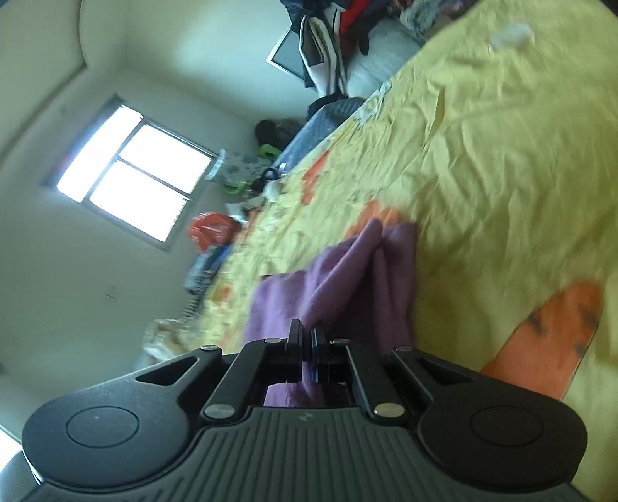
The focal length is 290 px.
Which object, the spot at (241, 189) or the spot at (123, 287), has more distance to the camera?
=> spot at (241, 189)
Which is the far one, the spot at (271, 124) or the spot at (167, 294)?
=> spot at (271, 124)
Camera distance of the spot at (224, 53)? Give it in metres. Just the number.
=> 2.1
Not the pixel distance, the real one: how far is the spot at (224, 53) from the spot at (123, 287)? Give it in metres. Just the number.
=> 2.3
Which is nearest the camera out of the spot at (298, 111) and the spot at (136, 215)?
=> spot at (136, 215)
How far are the spot at (136, 215) and the spot at (241, 189) from each other? Give it in metres. Just the number.
=> 1.0
